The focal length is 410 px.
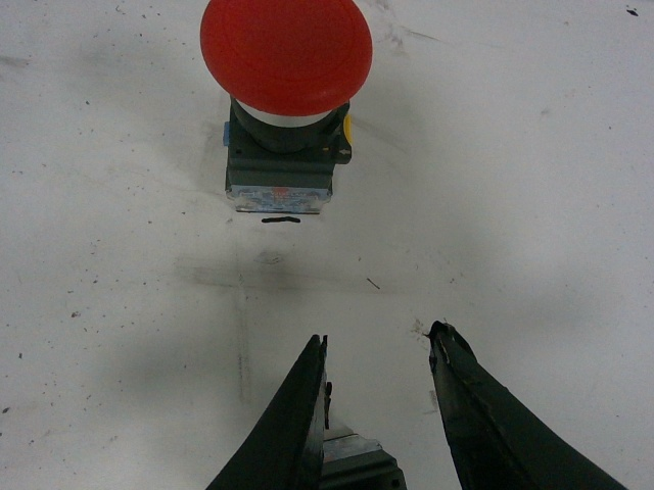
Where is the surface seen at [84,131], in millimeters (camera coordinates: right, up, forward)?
(-93, 46, 155)

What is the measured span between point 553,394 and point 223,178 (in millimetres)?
153

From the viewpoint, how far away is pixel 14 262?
13.9 cm

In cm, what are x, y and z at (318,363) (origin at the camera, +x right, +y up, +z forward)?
(-0.2, -2.5, 9.0)

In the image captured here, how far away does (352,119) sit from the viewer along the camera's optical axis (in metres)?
0.174

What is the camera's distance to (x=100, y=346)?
5.37 inches

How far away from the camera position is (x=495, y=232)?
170 millimetres

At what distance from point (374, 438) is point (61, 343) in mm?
111

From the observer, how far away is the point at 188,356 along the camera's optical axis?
0.140 m

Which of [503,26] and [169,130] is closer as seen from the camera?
[169,130]

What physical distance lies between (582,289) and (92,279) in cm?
19.2

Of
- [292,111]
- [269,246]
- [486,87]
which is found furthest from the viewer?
[486,87]

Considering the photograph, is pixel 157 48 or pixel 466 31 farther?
pixel 466 31

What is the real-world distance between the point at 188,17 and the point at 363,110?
8.6cm

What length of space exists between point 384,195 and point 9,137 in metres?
0.144

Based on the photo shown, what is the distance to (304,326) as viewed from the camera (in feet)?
0.485

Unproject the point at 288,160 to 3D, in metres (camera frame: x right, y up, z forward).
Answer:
(-0.012, 0.027, 0.121)

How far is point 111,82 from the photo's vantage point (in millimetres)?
162

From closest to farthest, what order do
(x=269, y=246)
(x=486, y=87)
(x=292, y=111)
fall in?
1. (x=292, y=111)
2. (x=269, y=246)
3. (x=486, y=87)

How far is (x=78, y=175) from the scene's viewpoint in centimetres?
15.0

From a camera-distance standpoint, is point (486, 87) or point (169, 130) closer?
point (169, 130)

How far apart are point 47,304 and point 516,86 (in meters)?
0.217

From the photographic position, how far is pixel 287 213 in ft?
0.520
